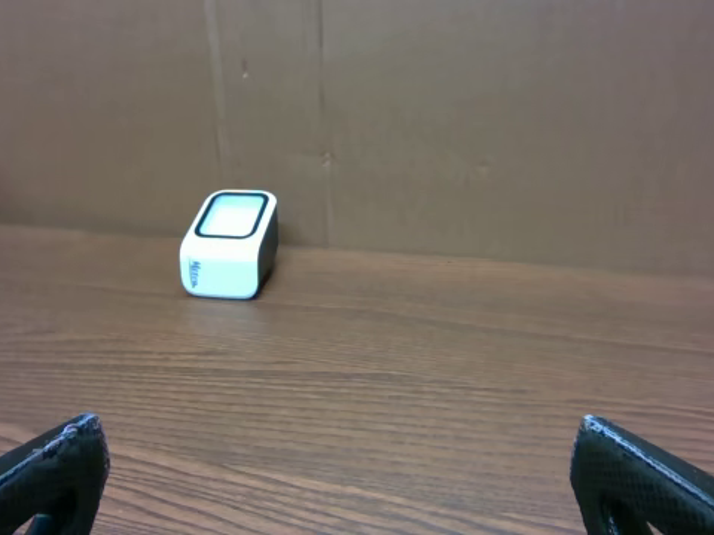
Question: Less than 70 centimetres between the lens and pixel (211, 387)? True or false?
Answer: True

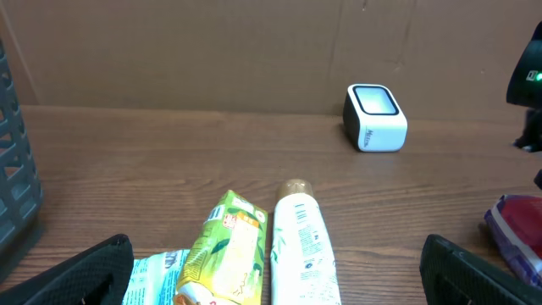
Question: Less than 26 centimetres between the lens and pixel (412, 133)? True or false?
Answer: False

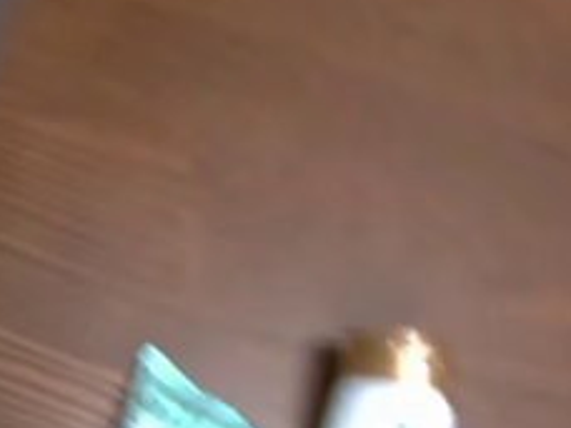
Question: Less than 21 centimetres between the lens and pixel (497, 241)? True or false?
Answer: False

